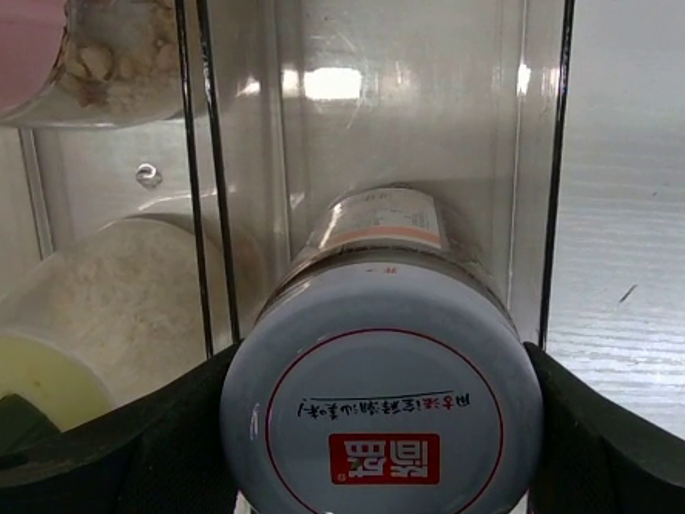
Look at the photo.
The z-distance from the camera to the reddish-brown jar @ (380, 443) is 109 mm.
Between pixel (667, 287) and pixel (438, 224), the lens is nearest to pixel (438, 224).
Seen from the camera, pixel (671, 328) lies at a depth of 197 mm.
